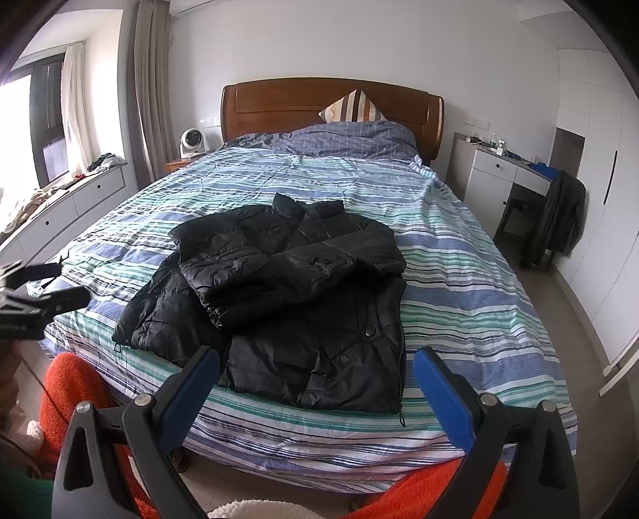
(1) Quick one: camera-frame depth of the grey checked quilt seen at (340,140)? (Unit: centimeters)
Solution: It's 145.2 centimeters away.
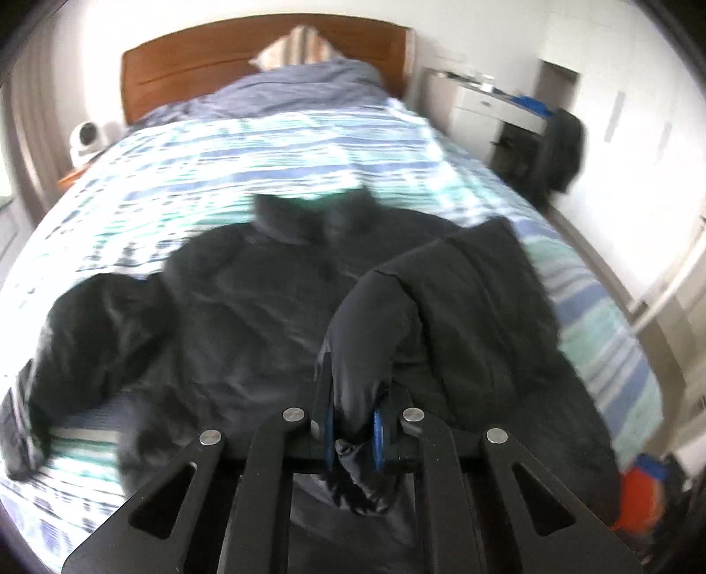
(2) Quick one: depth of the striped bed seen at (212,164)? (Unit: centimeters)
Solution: It's 60.6 centimeters away.
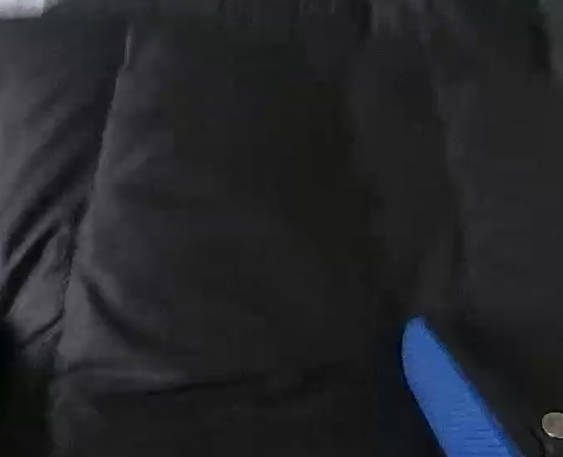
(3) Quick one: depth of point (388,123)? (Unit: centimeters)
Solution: It's 17.4 centimeters away.
